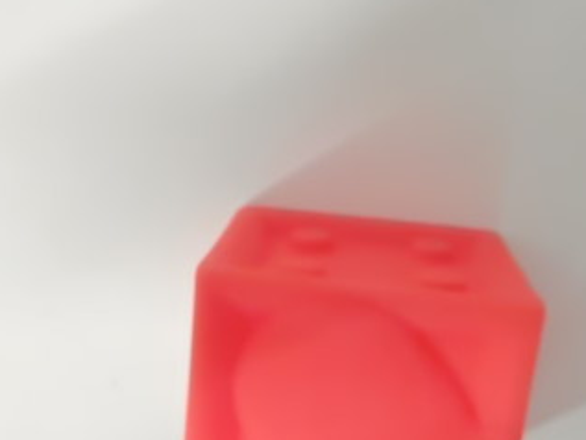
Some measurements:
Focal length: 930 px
1. Is the surface at column 152, row 403 farther from the camera than the surface at column 211, row 296, or is it the other way around?
the surface at column 152, row 403
2. how far the surface at column 403, row 47 from the surface at column 505, row 178
3.2 centimetres
3. From the camera, how far is the surface at column 383, row 174?
18.7 centimetres
4. From the viewpoint of this shot, is the surface at column 403, row 47 under 30 centimetres away?
yes
5. need distance the surface at column 211, row 296 to the surface at column 329, row 254
2.6 centimetres
6. Find the distance between the surface at column 383, row 174 and the surface at column 418, row 281.
4.2 centimetres
7. is the camera less than 10 centimetres away from the surface at column 505, row 178
no
8. Work out how far the surface at column 329, row 254 is from the camera's viewpoint.
16.1 centimetres
